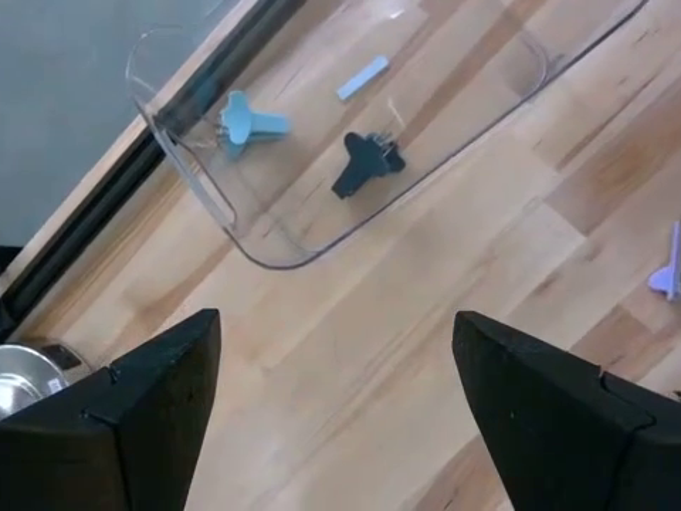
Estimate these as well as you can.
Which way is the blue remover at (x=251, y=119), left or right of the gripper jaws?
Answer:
The blue remover at (x=251, y=119)? left.
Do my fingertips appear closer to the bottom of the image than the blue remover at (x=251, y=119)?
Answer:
Yes.
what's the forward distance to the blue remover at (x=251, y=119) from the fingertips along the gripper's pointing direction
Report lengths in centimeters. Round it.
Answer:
About 25 cm, forward only.
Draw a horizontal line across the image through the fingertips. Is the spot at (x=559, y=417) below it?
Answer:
Yes.
